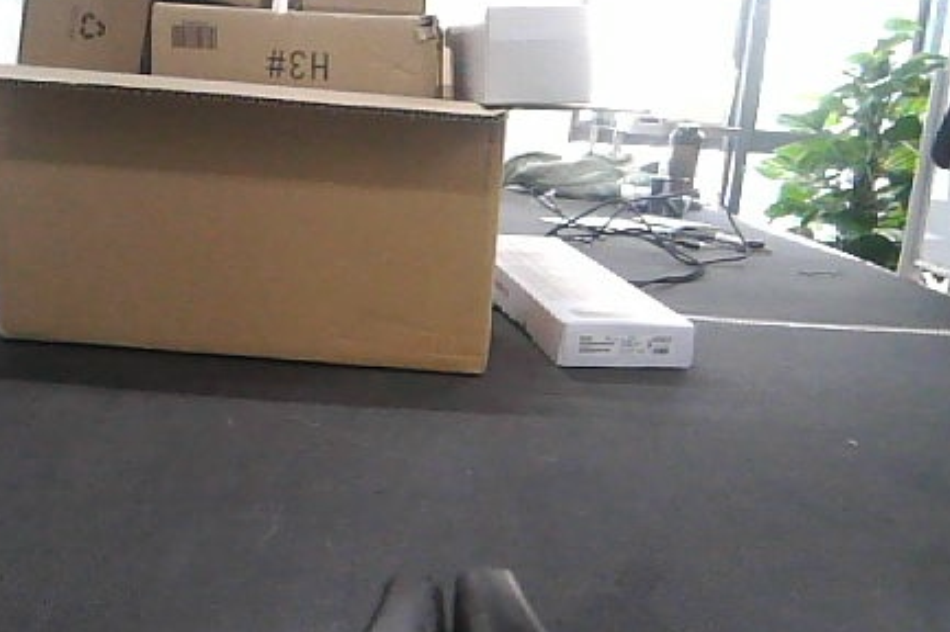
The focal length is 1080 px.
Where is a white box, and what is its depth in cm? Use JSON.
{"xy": [529, 51], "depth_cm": 85.9}
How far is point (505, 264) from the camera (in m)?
1.316
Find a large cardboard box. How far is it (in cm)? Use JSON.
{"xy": [170, 213], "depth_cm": 94.4}
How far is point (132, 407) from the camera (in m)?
0.834
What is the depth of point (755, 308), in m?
1.431
